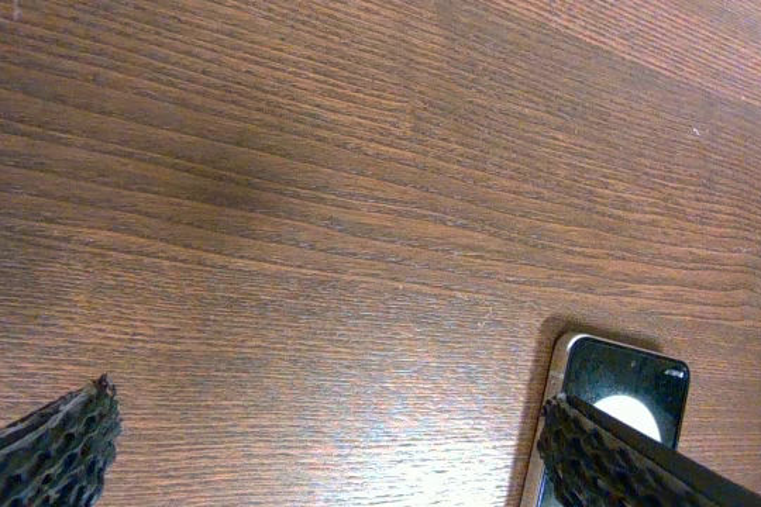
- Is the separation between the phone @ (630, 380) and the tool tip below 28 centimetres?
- yep
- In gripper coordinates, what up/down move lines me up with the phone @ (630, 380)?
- 5.3 centimetres down
